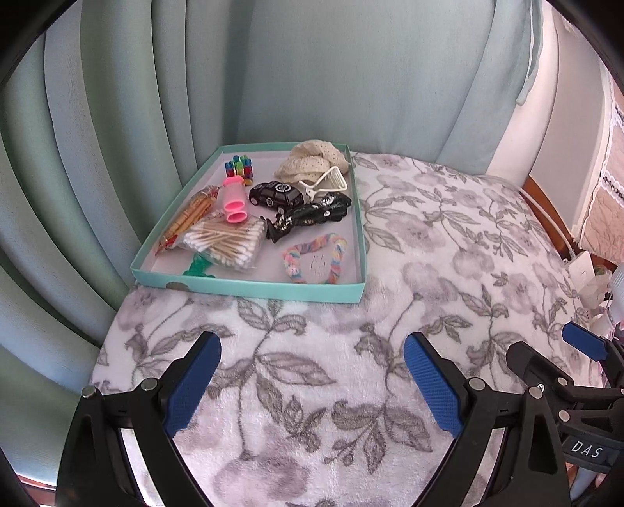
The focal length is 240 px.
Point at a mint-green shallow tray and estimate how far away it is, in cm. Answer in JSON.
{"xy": [354, 272], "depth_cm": 22.6}
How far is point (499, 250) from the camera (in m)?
0.249
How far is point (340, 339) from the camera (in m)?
0.184
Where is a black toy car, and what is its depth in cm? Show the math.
Pixel: (280, 196)
Edge pixels: (272, 208), (281, 182)
Apparent size = √((281 − 272)² + (208 − 182)²) = 28 px
True size ≈ 3.3 cm
Distance = focal length × true size ÷ apparent size = 240 × 3.3 ÷ 28 = 28.3 cm
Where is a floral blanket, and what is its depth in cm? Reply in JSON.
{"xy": [312, 412], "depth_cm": 14.7}
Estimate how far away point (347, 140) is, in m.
0.388
